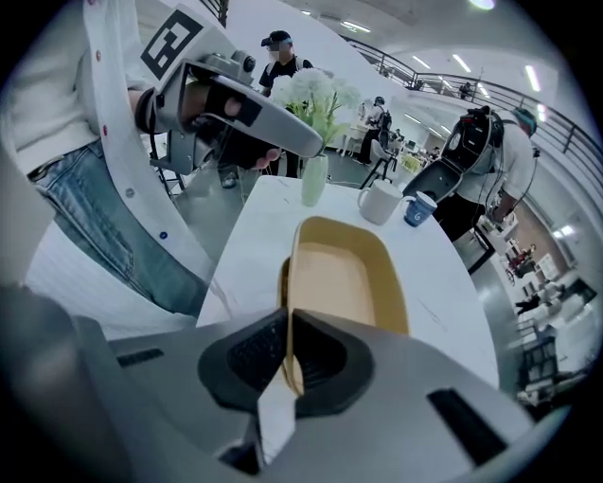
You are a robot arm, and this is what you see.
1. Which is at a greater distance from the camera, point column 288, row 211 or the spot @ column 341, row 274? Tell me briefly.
Point column 288, row 211 is the more distant one.
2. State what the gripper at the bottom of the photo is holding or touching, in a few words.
The rim of a yellowish-tan tray
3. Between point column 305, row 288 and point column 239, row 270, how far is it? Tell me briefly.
12.8cm or so.
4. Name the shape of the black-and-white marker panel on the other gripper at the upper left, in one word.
Square
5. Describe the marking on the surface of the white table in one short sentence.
The white tabletop has faint grey, marble-like veins.
